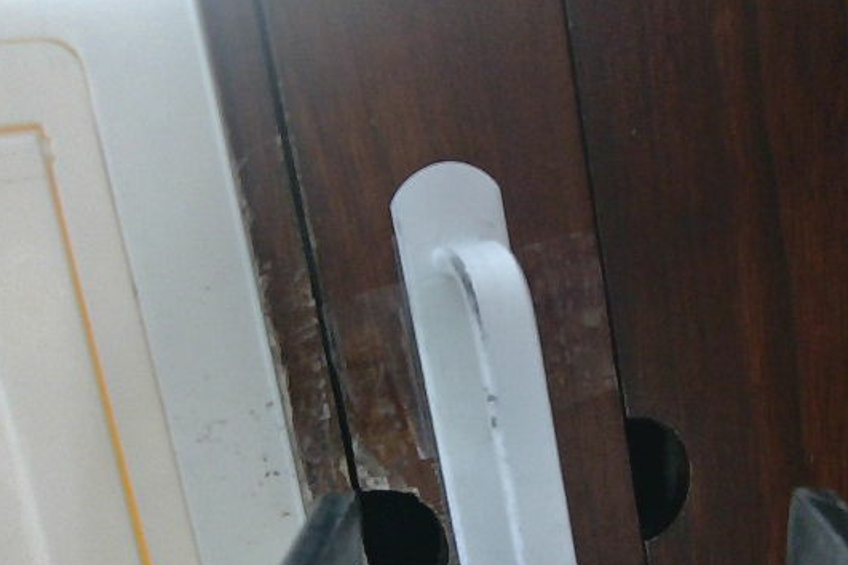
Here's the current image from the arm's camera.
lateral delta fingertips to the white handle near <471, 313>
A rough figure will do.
Left 2 centimeters
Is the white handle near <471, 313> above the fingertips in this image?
Yes
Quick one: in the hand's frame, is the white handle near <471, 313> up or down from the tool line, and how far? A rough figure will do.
Up 4 centimeters
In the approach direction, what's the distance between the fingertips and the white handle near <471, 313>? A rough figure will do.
Approx. 2 centimeters
